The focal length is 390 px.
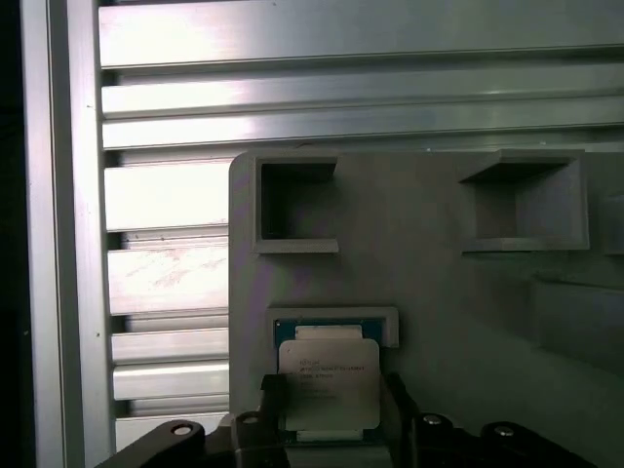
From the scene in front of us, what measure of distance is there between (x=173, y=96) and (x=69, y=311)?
0.115m

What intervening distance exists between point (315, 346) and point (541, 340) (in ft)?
0.349

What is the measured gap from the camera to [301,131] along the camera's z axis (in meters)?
0.188

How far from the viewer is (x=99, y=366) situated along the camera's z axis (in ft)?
0.599

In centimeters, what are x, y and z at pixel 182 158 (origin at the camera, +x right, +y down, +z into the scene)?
(-6.2, -3.9, 18.8)

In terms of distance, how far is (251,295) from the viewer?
179 millimetres

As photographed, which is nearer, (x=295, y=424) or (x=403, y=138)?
(x=295, y=424)

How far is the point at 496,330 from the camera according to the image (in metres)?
0.180

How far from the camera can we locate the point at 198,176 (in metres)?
0.186

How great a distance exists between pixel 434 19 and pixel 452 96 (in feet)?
0.129

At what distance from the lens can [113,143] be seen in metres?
0.187

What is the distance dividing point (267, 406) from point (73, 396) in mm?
115

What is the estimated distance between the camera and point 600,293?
0.142m

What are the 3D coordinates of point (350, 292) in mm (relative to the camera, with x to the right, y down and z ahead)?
(19, 25, 180)

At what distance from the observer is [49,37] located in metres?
0.187

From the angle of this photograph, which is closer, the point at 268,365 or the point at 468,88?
the point at 268,365

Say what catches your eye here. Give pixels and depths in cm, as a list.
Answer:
- cpu (330,363): 15.6 cm
